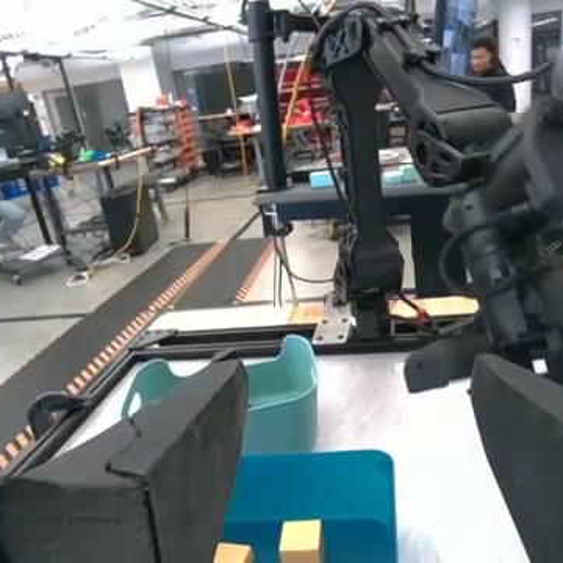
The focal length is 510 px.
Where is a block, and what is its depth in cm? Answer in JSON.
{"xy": [296, 537], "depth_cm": 39.8}
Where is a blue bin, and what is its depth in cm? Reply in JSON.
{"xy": [330, 487], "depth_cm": 44.4}
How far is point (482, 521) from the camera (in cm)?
42.6
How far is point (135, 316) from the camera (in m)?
3.193
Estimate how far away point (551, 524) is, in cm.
7.7
